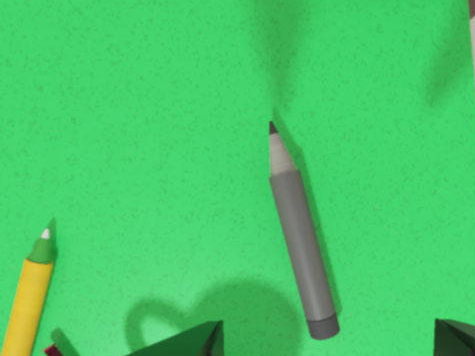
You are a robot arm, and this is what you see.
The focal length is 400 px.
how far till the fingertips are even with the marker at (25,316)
8.9 centimeters
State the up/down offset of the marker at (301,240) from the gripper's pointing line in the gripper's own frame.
2.0 centimeters up
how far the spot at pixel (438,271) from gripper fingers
14.3 centimeters
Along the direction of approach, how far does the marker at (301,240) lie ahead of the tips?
9.3 centimeters
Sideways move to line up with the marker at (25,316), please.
15.8 centimeters left
